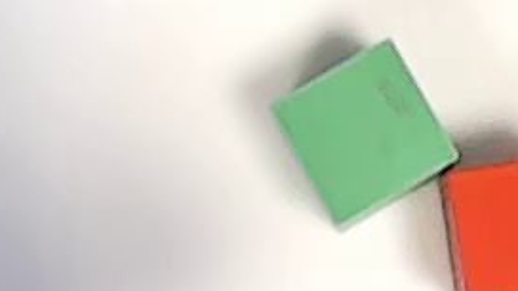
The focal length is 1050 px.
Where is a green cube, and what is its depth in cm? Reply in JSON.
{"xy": [360, 126], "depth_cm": 16.2}
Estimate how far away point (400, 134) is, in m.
0.161
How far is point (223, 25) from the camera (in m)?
0.178
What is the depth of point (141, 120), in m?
0.176
